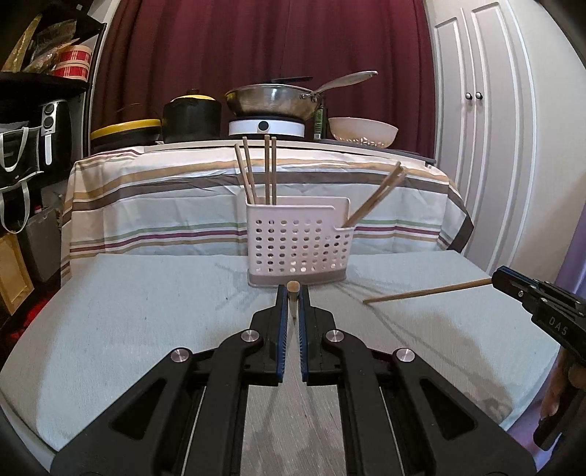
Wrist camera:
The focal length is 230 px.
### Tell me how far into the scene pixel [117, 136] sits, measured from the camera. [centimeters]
I'd estimate 51.2 cm.

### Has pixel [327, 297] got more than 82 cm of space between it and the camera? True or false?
false

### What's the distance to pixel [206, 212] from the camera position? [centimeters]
The depth is 53.6 cm.

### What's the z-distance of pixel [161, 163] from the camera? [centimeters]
About 48.2 cm from the camera.

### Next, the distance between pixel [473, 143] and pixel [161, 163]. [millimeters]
That's roughly 1213 mm.

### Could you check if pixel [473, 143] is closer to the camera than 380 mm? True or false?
false

